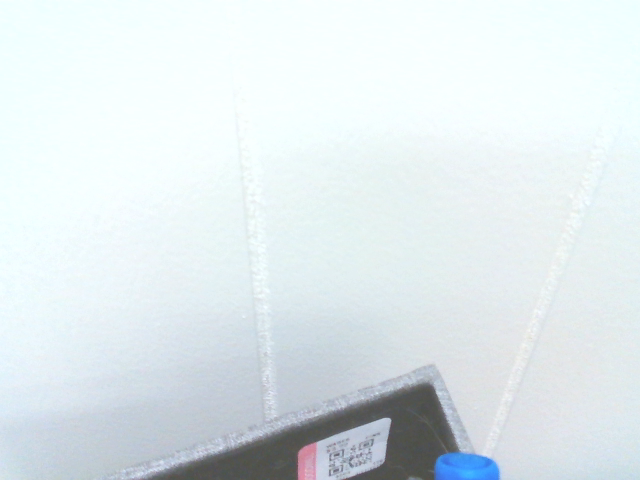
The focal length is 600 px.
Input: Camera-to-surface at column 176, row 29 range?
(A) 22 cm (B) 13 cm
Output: A
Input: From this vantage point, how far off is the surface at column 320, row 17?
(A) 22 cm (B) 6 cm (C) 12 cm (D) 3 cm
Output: A
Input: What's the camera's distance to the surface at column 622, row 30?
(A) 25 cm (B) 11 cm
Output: A
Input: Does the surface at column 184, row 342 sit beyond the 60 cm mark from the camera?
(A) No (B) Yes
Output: A
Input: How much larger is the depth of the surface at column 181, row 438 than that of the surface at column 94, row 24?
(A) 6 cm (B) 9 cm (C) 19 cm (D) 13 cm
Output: B
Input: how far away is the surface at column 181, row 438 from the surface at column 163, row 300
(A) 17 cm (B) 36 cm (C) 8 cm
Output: C
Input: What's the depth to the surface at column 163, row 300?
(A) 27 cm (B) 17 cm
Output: A
